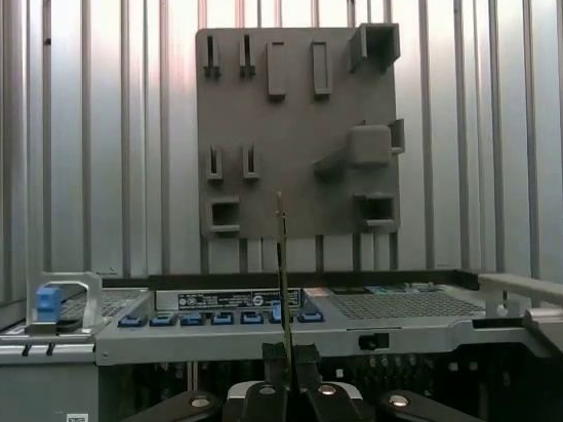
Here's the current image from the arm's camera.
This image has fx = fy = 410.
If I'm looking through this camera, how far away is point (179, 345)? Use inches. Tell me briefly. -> Its depth is about 9.7 inches.
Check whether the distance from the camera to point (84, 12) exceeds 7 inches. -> yes
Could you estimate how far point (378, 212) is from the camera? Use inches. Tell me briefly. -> About 16.0 inches.
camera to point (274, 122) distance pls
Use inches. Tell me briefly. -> It's 16.5 inches away.
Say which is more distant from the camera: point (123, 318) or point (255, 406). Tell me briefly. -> It's point (123, 318).
